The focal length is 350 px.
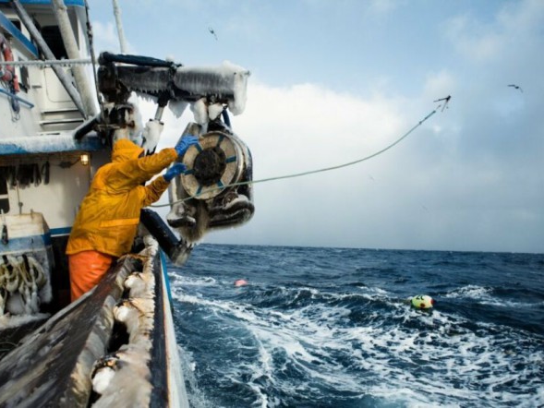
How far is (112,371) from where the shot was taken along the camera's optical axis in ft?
4.08

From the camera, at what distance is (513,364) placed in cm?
953

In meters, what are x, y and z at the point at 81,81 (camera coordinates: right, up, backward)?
(-3.85, 2.47, -6.87)

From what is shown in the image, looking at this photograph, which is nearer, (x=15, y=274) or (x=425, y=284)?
(x=15, y=274)

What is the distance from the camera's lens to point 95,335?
1.56 meters

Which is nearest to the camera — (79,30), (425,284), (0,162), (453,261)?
(0,162)

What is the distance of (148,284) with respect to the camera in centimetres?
252

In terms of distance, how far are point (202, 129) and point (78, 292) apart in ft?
8.21

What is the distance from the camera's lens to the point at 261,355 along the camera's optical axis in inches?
361

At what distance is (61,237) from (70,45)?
12.5 ft

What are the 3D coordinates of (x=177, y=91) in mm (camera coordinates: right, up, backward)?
(-1332, 1584, -4834)

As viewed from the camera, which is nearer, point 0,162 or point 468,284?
point 0,162

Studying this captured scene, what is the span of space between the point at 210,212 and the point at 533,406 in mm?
7979

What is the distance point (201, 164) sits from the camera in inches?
171

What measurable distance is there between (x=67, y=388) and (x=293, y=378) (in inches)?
304

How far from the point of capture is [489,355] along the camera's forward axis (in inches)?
401

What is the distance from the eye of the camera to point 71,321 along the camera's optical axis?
2.05 m

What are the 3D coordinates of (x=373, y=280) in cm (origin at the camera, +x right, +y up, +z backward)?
(754, -567, -2588)

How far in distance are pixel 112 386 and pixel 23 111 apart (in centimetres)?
955

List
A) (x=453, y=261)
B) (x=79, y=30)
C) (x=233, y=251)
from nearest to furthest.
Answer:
(x=79, y=30) < (x=453, y=261) < (x=233, y=251)

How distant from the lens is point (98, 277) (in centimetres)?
393

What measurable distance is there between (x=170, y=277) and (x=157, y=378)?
21.9m
